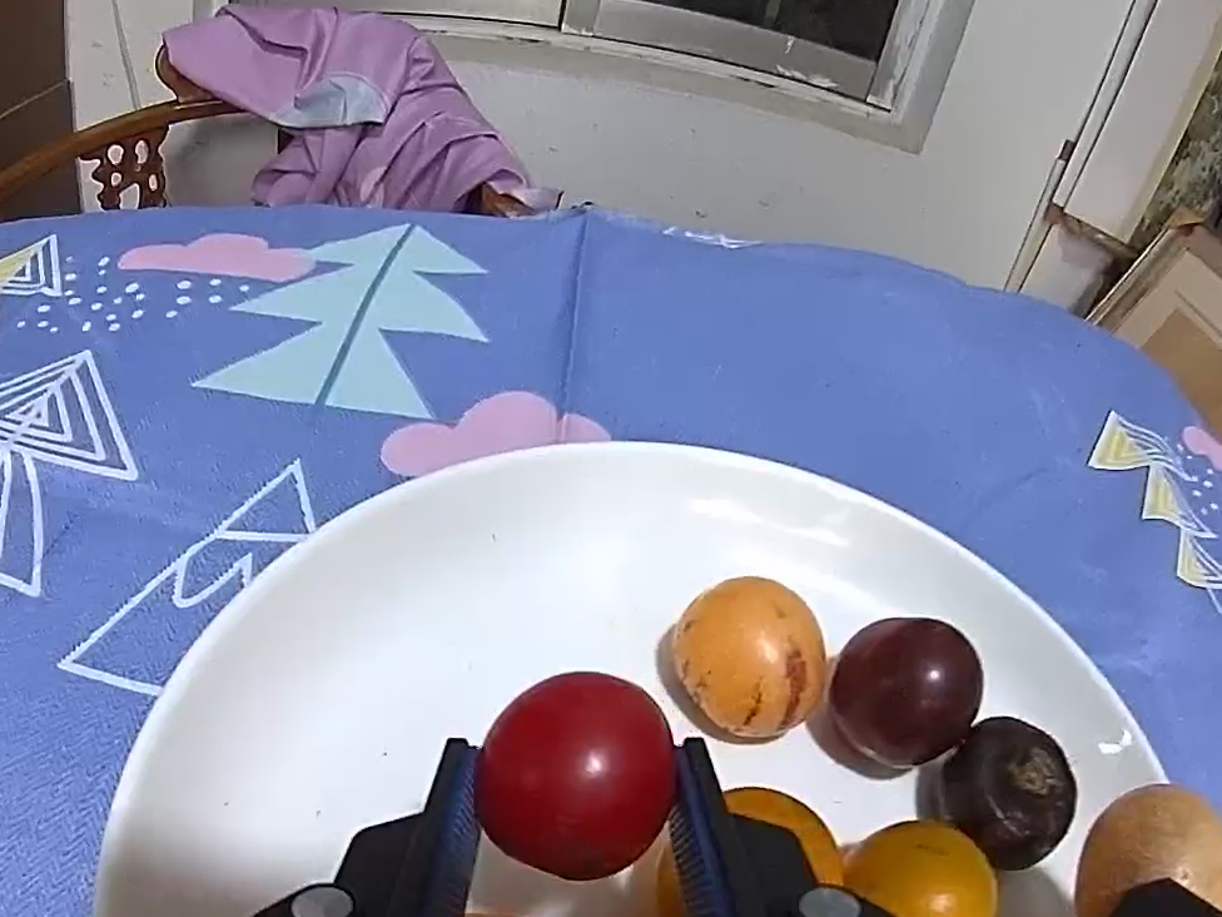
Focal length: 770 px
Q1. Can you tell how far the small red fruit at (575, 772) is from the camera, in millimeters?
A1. Roughly 105 mm.

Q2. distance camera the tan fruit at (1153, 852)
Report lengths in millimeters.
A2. Roughly 103 mm.

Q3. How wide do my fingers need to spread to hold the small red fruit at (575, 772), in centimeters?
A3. Roughly 2.9 cm.

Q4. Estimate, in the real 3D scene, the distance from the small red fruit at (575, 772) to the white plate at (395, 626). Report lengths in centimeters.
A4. Roughly 8.6 cm.

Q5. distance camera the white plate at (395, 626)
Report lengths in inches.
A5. Roughly 7.0 in.

